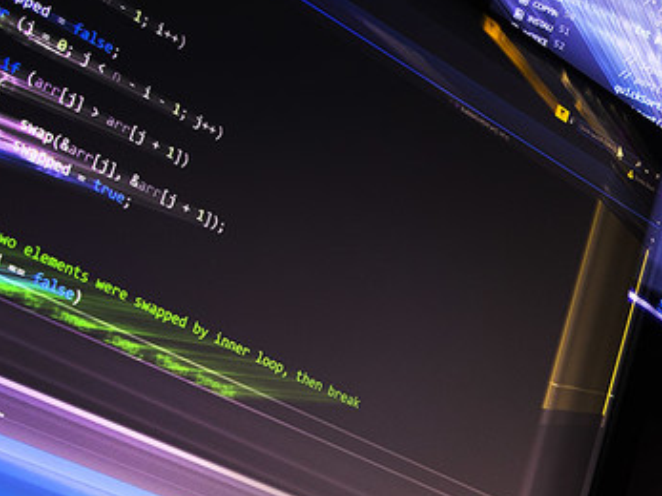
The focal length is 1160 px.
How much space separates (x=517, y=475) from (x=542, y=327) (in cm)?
14

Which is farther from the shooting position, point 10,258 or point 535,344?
point 535,344

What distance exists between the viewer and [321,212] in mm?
936

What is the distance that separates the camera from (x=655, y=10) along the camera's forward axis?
1315 mm

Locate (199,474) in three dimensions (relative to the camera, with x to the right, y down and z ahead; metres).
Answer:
(-0.10, 0.17, 0.87)

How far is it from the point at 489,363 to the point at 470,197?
0.15 m

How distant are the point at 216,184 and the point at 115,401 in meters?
0.18

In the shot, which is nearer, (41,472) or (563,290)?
(41,472)

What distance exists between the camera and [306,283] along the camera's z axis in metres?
0.93

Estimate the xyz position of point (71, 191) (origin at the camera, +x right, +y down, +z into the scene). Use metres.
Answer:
(-0.17, -0.04, 0.82)

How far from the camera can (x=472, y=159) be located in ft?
3.37

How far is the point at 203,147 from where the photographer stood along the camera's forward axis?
875mm

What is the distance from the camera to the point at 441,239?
1.01 metres

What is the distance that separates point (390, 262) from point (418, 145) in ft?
0.34

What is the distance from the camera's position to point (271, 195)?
911mm

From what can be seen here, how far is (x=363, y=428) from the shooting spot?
3.16ft

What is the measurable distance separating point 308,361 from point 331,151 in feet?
0.55

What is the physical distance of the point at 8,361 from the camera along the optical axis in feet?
2.59

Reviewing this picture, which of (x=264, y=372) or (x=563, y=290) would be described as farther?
(x=563, y=290)

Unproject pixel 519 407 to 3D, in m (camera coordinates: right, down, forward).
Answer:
(0.18, 0.15, 1.08)

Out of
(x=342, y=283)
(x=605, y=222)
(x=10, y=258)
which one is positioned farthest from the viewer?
(x=605, y=222)

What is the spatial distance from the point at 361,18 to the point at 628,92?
1.49 ft

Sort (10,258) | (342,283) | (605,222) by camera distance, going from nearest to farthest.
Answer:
1. (10,258)
2. (342,283)
3. (605,222)
